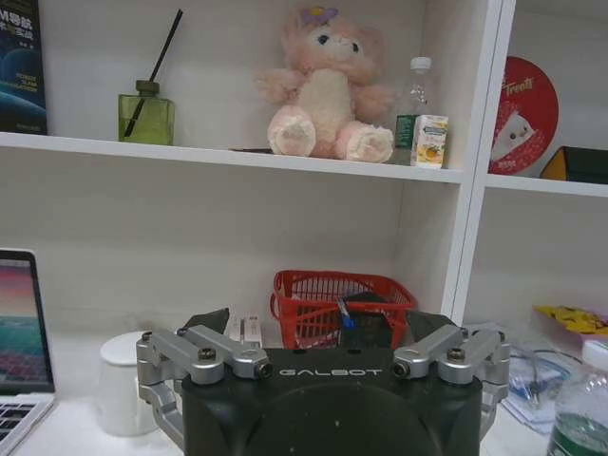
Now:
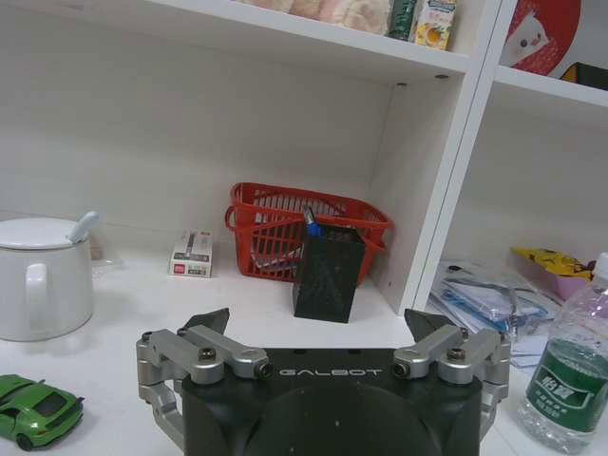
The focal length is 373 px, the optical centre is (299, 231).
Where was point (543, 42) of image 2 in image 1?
[530, 133]
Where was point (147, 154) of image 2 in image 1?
[200, 253]
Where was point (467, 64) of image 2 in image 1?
[461, 176]
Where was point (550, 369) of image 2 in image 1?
[559, 442]
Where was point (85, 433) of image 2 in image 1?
out of view
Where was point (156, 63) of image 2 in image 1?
[205, 181]
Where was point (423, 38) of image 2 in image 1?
[422, 156]
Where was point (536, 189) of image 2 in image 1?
[548, 251]
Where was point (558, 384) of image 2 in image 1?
[566, 455]
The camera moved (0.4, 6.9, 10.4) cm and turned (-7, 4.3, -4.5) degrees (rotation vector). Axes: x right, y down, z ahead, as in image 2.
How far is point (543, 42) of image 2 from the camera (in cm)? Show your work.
In image 1: (530, 133)
Lens distortion: small
Without the rotation = (530, 133) rotated by (7, -4.3, 4.5) degrees = (509, 106)
Disparity in y = 106 - 42 = 64 px
Pixels from centre = 106 - 231 = -125 px
Depth = (focal length × move down - pixels from centre × move ahead) / disparity = (373 × 6.9 - (-125) × 10.4) / 64 = (2573.7 - (-1300)) / 64 = 3873.7 / 64 = 60.5 cm
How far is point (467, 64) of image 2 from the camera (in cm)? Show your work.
In image 1: (461, 176)
Lens distortion: small
Without the rotation = (461, 176) rotated by (7, -4.3, 4.5) degrees = (438, 143)
Disparity in y = 143 - 64 = 79 px
Pixels from centre = 143 - 231 = -88 px
Depth = (focal length × move down - pixels from centre × move ahead) / disparity = (373 × 6.9 - (-88) × 10.4) / 79 = (2573.7 - (-915.2)) / 79 = 3488.9 / 79 = 44.2 cm
